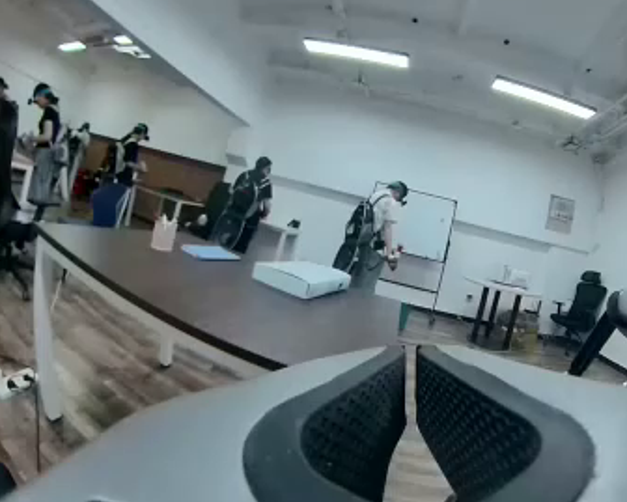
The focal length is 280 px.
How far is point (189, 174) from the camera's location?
528.2 centimetres

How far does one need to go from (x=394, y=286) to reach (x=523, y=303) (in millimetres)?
2020

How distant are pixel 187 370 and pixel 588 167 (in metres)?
5.666

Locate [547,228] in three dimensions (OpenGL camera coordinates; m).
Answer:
(3.540, 0.244, -3.327)

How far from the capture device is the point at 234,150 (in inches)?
184.99

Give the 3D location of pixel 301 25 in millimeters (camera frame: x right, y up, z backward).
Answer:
(-364, 2943, -3153)

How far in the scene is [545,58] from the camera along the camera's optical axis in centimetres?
202.3

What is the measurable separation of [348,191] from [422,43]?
93.76 inches

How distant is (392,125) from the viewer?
13.122ft

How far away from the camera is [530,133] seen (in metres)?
3.273

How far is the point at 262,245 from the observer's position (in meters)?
4.884

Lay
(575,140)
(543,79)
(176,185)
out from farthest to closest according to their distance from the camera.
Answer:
(176,185) > (575,140) > (543,79)

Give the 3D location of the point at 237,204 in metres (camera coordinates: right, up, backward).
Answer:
(-1.028, 0.605, -3.910)

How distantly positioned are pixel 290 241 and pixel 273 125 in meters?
1.969

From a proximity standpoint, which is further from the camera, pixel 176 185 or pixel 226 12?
pixel 176 185

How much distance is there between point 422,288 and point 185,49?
4413mm

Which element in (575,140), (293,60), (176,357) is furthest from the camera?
(293,60)

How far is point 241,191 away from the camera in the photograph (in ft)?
12.669

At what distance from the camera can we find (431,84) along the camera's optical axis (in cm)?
344.7

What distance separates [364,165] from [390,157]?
426 millimetres

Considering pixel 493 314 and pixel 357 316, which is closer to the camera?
pixel 357 316

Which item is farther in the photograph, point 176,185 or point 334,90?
point 176,185

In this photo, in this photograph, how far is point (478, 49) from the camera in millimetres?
2422
